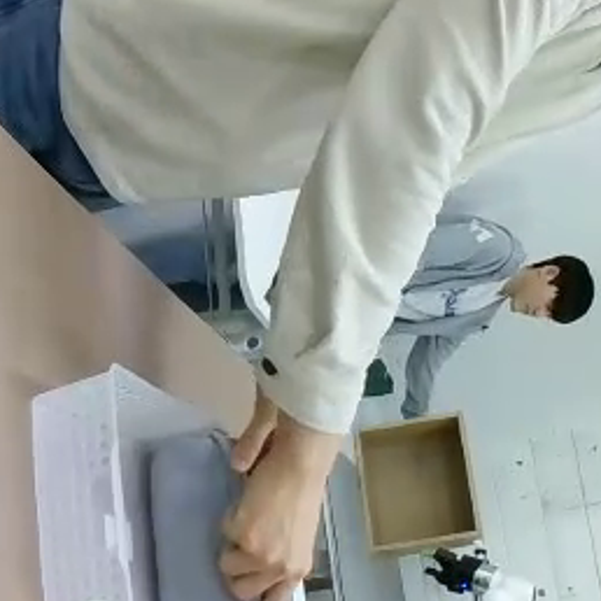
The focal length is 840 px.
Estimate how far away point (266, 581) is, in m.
0.685
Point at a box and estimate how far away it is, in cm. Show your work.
Position in the image: (415, 462)
Edge pixels: (364, 495), (472, 477)
Apparent span = √((472 - 364)² + (495 - 477)²) = 109 px
Physical span ≈ 31.0 cm
Depth = focal length × physical span / apparent span = 840 × 31.0 / 109 = 238.9 cm
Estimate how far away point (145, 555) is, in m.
0.710
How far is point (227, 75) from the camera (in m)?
0.717
